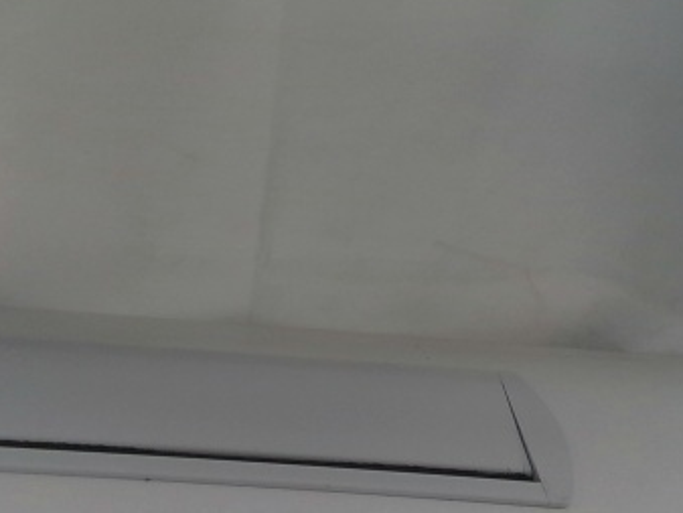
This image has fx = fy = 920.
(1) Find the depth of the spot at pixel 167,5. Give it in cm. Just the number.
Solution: 48.4
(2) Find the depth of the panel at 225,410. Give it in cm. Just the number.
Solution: 48.5
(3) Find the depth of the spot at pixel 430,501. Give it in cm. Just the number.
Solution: 43.5
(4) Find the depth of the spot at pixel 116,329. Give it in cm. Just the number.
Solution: 55.8
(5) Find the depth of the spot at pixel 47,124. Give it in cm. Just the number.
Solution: 51.6
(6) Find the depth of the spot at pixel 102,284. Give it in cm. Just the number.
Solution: 56.6
